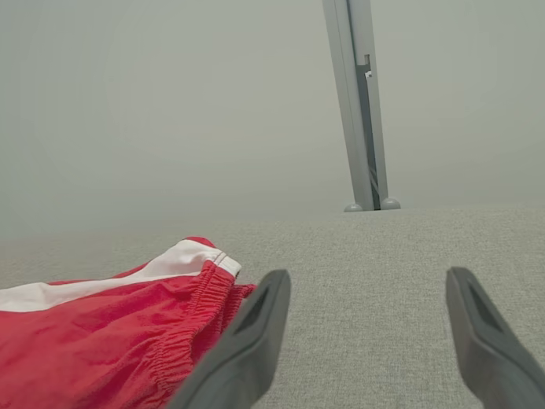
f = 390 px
<question>Is the spot at (516, 274) nearer the camera than the spot at (63, 68) is?</question>
<answer>Yep.</answer>
<question>Depth of the spot at (63, 341) from the viewer? In centimeters, please. Round it. Just the number.</question>
<answer>25</answer>
<question>Which lies at the greater depth: the spot at (107, 333) or the spot at (121, 75)?</question>
<answer>spot at (121, 75)</answer>
<question>the depth at the spot at (7, 42)? In centimeters, please. Round it. Just the number.</question>
<answer>82</answer>
<question>What's the depth of the spot at (133, 376) in this frame? In centimeters, please. Round it. Just the number.</question>
<answer>21</answer>
